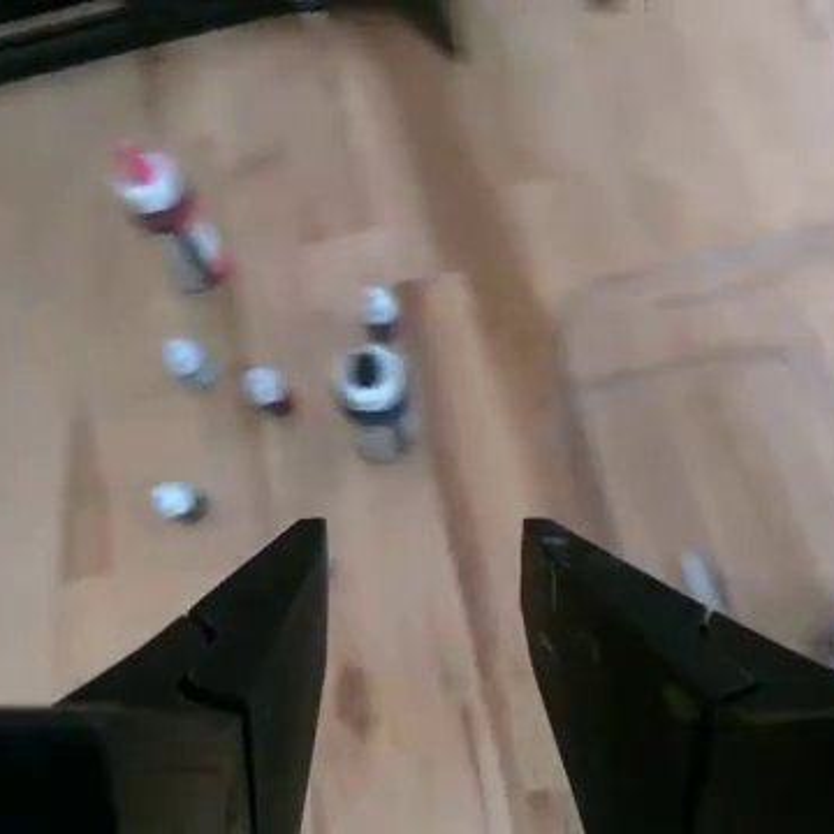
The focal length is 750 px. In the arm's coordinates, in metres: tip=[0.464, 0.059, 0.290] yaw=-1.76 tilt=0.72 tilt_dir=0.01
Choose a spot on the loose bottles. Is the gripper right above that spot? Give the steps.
Loose bottles: pixel (371, 381)
Where the gripper would land: (477, 646)
Gap right in the picture ~ -0.039 m
Gap up in the picture ~ 0.109 m
Picture right, in the arm's axes = (cos(yaw), sin(yaw)) = (cos(-1.76), sin(-1.76)) = (-0.188, -0.982)
Picture up, in the arm's axes = (-sin(yaw), cos(yaw)) = (0.982, -0.188)
Move = gap right * picture right + gap up * picture up = -0.039 * (-0.188, -0.982) + 0.109 * (0.982, -0.188) = (0.114, 0.018) m
New position = tip + move = (0.464, 0.059) + (0.114, 0.018) = (0.578, 0.077) m
Distance to move = sqrt(0.114**2 + 0.018**2) = 0.115 m
Lined up (within 0.02 m)? 0.115 >= 0.02, so no
